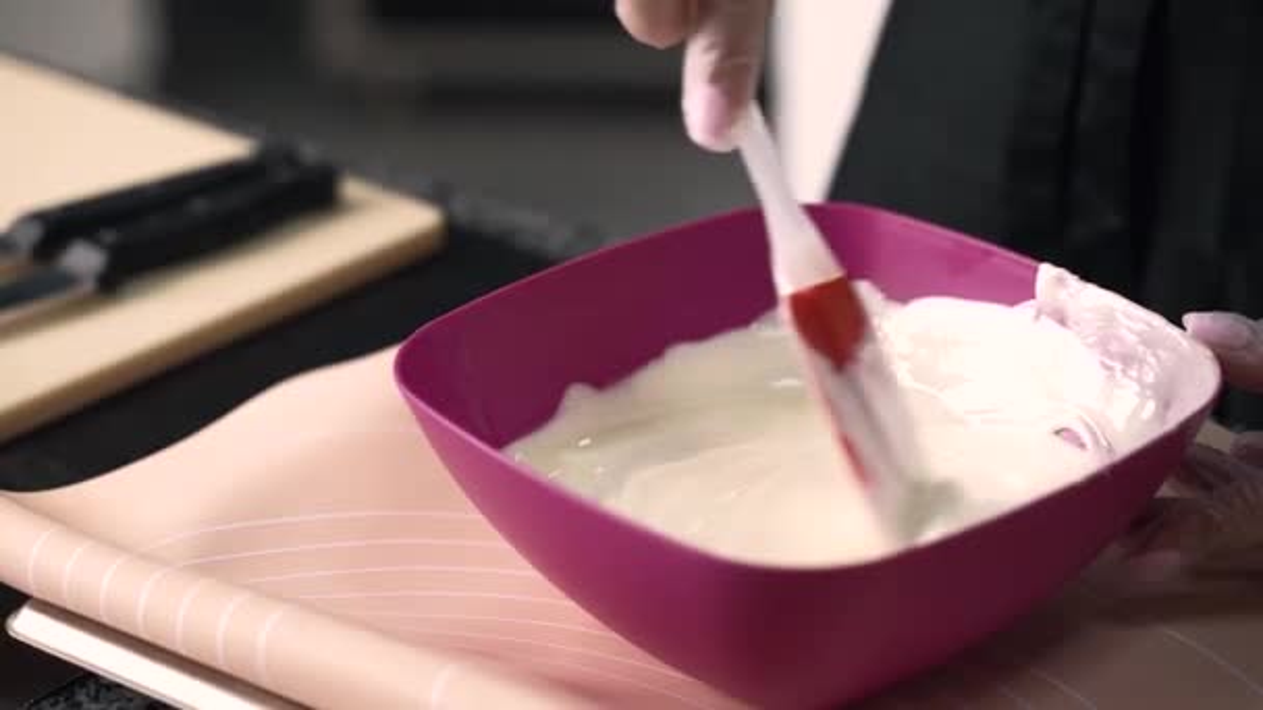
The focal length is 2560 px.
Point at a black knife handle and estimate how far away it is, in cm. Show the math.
Location: (133, 202)
Opposite edges: (11, 241), (296, 150)
Apparent size = √((296 - 11)² + (241 - 150)²) = 299 px
Actual size ≈ 12.1 cm
Distance = focal length × actual size / apparent size = 2560 × 12.1 / 299 = 103.6 cm
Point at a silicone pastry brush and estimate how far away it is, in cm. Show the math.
Location: (836, 337)
Opposite edges: (748, 108), (910, 532)
Apparent size = √((910 - 748)² + (532 - 108)²) = 454 px
Actual size ≈ 13.2 cm
Distance = focal length × actual size / apparent size = 2560 × 13.2 / 454 = 74.4 cm
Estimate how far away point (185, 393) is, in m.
0.969
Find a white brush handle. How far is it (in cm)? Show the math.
Location: (784, 212)
Opposite edges: (746, 108), (811, 285)
Apparent size = √((811 - 746)² + (285 - 108)²) = 189 px
Actual size ≈ 5.5 cm
Distance = focal length × actual size / apparent size = 2560 × 5.5 / 189 = 74.5 cm
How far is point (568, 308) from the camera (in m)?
0.841
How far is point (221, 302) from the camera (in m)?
1.014
